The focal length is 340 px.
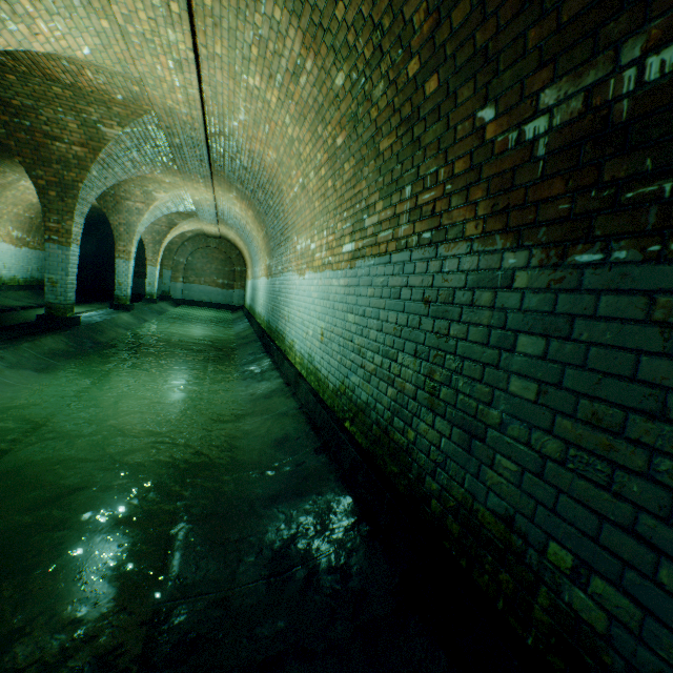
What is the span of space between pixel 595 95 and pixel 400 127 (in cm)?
153

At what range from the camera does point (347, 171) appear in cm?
357

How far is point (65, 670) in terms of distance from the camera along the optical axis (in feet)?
5.35

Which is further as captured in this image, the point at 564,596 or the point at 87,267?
the point at 87,267

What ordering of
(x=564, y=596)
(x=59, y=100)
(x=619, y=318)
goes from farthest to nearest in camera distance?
(x=59, y=100), (x=564, y=596), (x=619, y=318)

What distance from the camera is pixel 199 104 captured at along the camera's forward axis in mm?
5438

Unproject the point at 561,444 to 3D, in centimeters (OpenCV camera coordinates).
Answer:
(84, 40, 126)

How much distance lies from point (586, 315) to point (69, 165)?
9230 mm

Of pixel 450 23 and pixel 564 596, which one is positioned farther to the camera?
pixel 450 23

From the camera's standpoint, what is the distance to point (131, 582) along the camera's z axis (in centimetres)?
214

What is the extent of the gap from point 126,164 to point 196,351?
4772 millimetres

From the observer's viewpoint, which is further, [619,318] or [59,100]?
[59,100]

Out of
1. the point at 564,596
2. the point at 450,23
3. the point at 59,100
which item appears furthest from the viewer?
the point at 59,100

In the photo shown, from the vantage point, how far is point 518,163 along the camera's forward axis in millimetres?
1524

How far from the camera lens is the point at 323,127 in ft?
12.4

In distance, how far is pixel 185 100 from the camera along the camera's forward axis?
17.6ft

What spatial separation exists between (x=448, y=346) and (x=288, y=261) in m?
5.71

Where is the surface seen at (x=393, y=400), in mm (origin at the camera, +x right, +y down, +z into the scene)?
(422, 469, 2479)

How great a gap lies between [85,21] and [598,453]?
6265 millimetres

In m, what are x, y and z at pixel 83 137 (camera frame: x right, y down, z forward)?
(-4.94, -3.89, 6.57)

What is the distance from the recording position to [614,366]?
111 centimetres

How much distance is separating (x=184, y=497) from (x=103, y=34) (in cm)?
552

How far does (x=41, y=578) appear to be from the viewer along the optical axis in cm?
208
